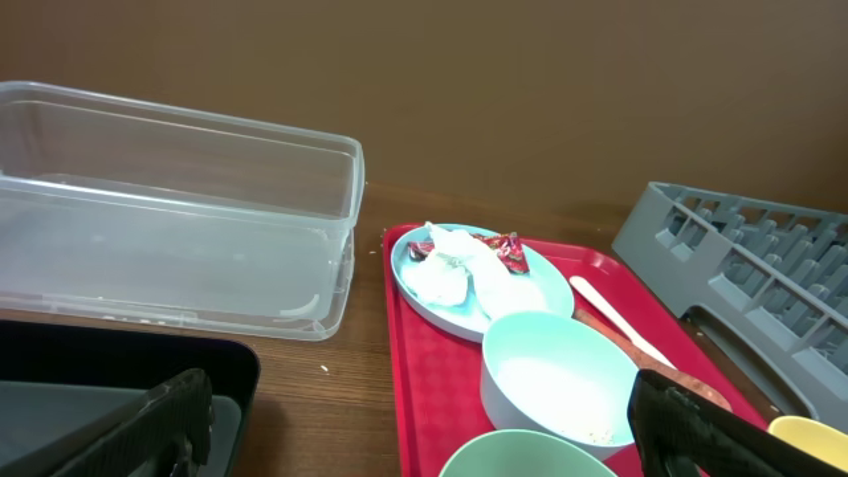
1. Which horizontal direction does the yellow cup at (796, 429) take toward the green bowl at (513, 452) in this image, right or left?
left
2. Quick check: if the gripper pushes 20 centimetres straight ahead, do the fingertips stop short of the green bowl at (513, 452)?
no
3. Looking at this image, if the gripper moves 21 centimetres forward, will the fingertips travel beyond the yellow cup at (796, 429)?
yes
